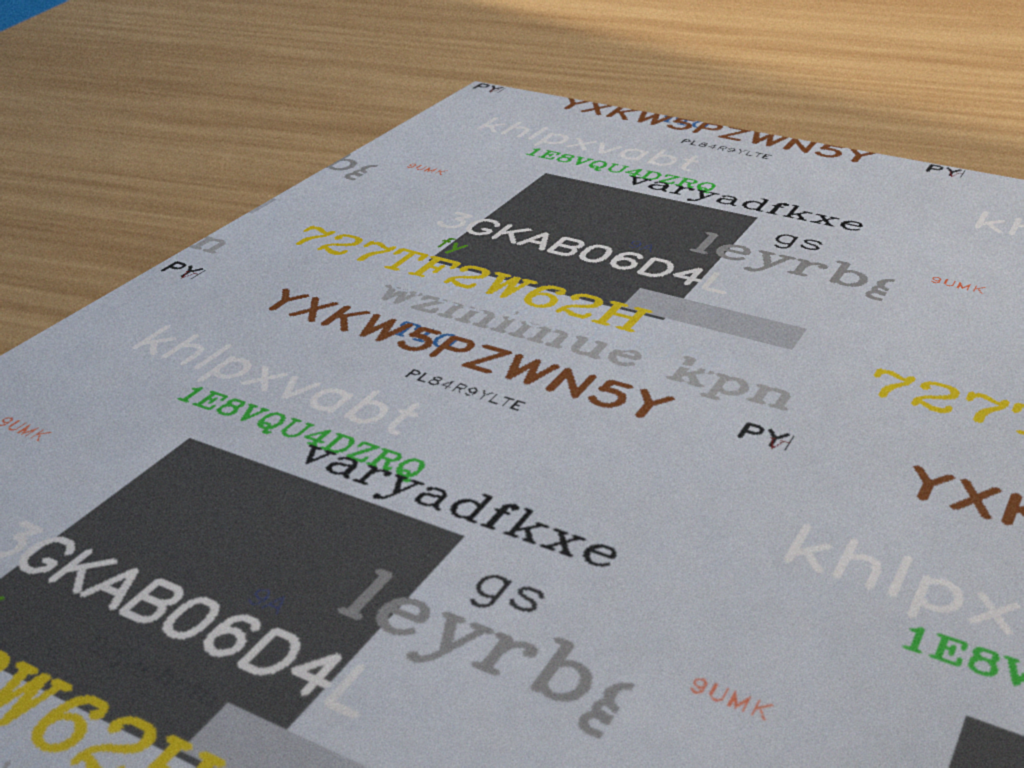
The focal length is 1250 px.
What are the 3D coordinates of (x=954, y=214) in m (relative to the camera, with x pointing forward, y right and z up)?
(0.292, 0.103, 0.040)

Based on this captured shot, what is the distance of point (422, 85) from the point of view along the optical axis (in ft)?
1.222

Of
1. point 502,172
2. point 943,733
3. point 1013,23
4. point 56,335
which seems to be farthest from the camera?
point 1013,23

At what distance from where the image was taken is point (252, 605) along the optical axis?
7.18 inches

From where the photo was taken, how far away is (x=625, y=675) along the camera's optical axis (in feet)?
0.557

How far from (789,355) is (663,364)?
0.025 m

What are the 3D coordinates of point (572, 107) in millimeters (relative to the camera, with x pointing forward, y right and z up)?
(355, 17, 78)

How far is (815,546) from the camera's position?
0.192 meters

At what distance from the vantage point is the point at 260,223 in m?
0.292

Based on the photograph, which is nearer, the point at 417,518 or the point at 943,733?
the point at 943,733

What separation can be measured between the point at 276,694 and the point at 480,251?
134 mm

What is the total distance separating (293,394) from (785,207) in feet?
0.432

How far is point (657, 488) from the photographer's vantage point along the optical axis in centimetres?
20.5

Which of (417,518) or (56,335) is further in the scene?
(56,335)

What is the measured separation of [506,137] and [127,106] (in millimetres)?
112

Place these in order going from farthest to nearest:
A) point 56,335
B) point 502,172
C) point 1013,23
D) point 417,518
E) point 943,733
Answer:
point 1013,23, point 502,172, point 56,335, point 417,518, point 943,733

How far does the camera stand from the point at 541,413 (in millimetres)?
224

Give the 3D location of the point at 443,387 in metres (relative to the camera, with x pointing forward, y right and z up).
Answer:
(0.231, -0.013, -0.001)

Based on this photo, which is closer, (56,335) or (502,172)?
(56,335)

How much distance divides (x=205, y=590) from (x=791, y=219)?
0.168m

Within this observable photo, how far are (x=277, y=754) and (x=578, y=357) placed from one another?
0.105 m

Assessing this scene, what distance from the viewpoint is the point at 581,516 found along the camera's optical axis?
19.9 cm

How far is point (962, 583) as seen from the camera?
0.185 metres
